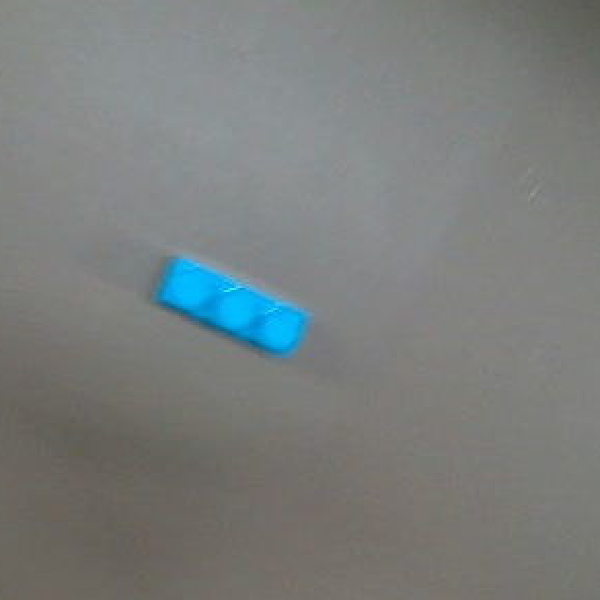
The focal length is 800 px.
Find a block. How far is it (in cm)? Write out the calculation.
Position in the image: (194, 290)
Edges: (162, 276), (301, 338)
Size in pixels = sqrt((301 - 162)^2 + (338 - 276)^2) = 152 px
Real size: about 9.8 cm
Distance = focal length * real size / size in pixels = 800 * 9.8 / 152 = 51.6 cm
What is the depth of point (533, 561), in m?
0.61
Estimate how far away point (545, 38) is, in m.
0.53
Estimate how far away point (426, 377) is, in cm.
57.6
